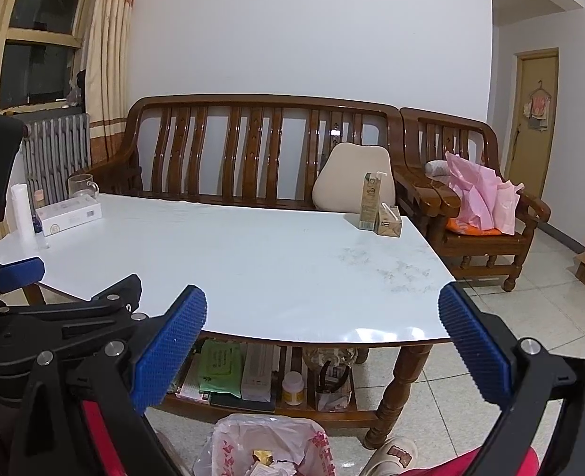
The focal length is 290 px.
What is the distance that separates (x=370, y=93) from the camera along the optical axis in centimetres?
145.9

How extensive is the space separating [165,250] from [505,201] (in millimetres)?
1335

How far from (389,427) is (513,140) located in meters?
3.407

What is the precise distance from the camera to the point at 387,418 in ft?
1.758

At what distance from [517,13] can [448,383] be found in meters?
3.753

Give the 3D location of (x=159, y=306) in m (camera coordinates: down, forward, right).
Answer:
(0.103, 0.390, -0.196)

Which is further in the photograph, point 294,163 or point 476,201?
point 294,163

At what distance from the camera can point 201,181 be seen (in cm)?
163.5

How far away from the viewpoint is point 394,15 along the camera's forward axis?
49.22 inches

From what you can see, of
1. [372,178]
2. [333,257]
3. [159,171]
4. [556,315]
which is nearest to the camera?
[333,257]

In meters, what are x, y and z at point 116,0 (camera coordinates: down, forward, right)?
(-1.263, 0.985, -1.064)

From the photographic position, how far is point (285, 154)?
158.3 cm

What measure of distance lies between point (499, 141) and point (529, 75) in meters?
0.937

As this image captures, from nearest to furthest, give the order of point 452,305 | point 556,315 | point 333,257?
point 452,305, point 333,257, point 556,315

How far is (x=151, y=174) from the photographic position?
5.253 feet

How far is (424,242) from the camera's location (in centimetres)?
61.8

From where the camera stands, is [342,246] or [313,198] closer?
[342,246]

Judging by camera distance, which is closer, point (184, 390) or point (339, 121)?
point (184, 390)

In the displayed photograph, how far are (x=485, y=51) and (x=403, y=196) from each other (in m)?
1.228

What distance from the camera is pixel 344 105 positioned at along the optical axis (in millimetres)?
1449

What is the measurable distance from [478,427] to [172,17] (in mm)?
2410

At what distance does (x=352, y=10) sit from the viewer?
1.262m

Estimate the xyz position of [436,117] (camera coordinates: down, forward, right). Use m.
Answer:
(-0.694, 1.438, 0.830)
